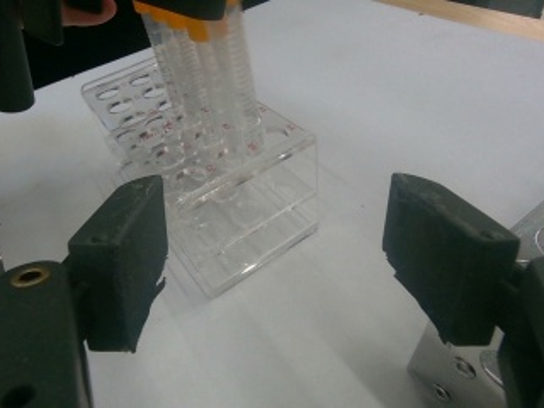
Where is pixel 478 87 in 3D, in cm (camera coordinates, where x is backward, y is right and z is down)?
(-32.9, 17.8, -10.1)

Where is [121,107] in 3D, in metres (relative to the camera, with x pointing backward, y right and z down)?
(-0.231, -0.096, -0.061)

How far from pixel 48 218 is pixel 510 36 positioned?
1.519 ft

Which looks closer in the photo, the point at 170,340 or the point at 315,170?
the point at 170,340

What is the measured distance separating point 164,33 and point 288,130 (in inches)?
4.02

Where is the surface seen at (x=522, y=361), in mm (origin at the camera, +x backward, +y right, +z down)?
(-64, 42, 26)

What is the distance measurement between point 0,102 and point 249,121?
135mm

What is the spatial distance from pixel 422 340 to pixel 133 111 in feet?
0.65

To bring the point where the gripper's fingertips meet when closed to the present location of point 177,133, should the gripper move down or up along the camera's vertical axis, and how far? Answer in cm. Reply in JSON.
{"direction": "up", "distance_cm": 4.6}

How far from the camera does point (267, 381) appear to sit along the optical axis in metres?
0.17

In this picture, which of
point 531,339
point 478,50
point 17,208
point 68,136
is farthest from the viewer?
point 478,50

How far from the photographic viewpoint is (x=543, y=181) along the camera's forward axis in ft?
0.81

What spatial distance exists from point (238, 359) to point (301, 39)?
37.2 cm

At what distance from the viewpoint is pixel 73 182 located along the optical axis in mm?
290

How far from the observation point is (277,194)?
0.829ft

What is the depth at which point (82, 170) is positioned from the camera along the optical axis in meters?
0.30

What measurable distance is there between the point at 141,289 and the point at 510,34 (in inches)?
17.91

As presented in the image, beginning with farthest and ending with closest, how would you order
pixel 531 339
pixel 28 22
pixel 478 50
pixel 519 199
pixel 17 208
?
1. pixel 478 50
2. pixel 17 208
3. pixel 519 199
4. pixel 28 22
5. pixel 531 339

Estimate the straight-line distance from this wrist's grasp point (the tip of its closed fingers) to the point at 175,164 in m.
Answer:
0.09

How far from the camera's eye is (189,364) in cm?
18.1

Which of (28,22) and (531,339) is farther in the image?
(28,22)

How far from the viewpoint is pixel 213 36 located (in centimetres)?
17.3

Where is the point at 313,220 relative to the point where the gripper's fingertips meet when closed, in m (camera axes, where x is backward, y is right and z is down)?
(-0.124, 0.024, 0.004)

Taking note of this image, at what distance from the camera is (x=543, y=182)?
0.25 metres

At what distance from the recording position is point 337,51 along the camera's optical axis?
1.319 feet

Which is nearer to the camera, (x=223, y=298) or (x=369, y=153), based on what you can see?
(x=223, y=298)

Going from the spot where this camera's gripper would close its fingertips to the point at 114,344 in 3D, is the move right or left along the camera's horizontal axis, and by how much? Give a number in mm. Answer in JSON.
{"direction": "left", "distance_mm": 33}
